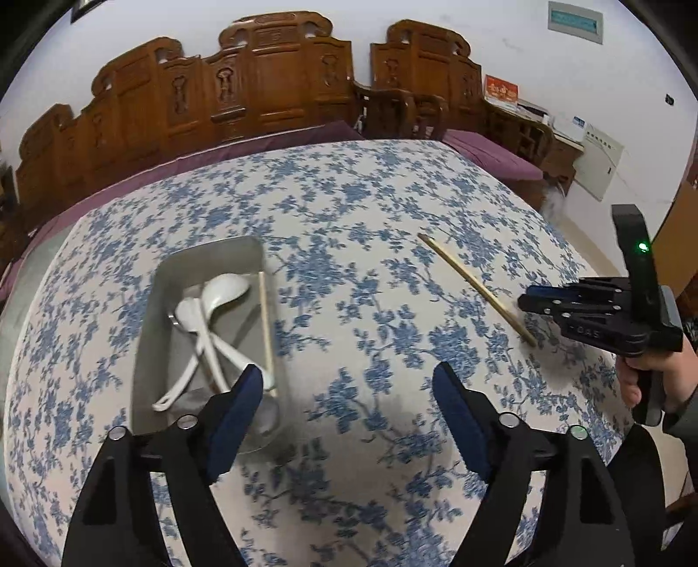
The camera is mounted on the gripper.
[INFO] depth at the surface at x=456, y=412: 0.093 meters
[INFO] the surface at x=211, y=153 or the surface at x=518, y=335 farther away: the surface at x=211, y=153
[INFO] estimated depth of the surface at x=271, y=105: 0.956 meters
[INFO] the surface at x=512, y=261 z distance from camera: 0.332 meters
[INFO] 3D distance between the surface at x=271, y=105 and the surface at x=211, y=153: 0.354 meters
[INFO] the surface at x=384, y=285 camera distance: 0.294 meters
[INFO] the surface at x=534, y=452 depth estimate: 0.057 meters
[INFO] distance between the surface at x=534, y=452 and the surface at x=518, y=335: 0.236 meters
